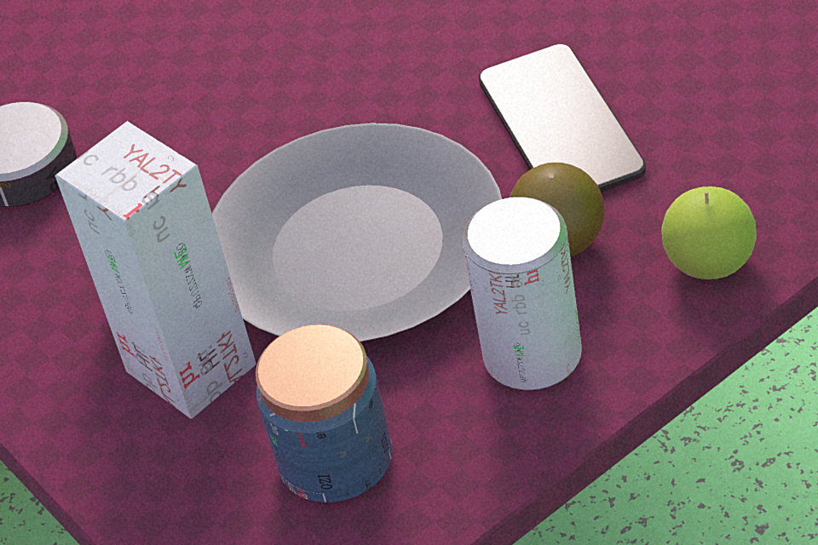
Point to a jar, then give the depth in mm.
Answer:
[323, 413], 1329 mm

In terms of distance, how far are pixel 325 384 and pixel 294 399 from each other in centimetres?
2.1

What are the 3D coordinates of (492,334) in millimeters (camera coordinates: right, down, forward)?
(54, 40, 1402)

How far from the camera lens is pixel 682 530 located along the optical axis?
7.449 ft

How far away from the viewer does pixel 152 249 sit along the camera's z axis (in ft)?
4.43

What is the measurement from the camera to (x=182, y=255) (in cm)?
137.5

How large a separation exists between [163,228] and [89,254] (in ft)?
0.25

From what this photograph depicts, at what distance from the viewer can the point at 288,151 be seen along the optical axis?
1.59 meters

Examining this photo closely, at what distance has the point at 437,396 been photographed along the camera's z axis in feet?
4.74

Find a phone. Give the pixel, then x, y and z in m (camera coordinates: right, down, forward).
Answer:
(561,116), at (0.112, -0.115, 1.598)

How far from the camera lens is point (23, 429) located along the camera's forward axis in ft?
4.84

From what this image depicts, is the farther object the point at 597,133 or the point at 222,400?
the point at 597,133

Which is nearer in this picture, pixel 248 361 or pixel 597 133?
pixel 248 361

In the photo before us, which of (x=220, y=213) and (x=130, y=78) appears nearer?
(x=220, y=213)

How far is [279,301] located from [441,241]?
12.2 centimetres

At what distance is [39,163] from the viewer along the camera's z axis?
5.265ft

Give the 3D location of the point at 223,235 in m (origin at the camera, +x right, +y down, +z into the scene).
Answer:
(-0.132, -0.026, 1.548)

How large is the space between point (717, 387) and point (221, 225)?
977mm

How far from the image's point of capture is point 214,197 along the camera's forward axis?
1.60 m
